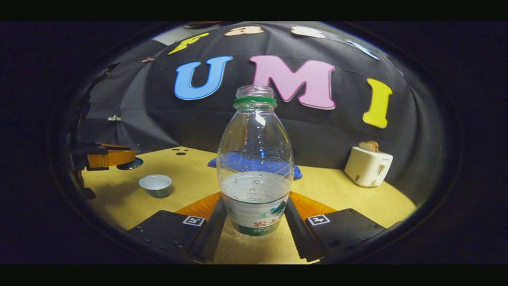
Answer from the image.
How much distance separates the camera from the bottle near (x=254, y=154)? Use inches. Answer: 3.6 inches.
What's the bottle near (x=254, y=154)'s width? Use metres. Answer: 0.064 metres.
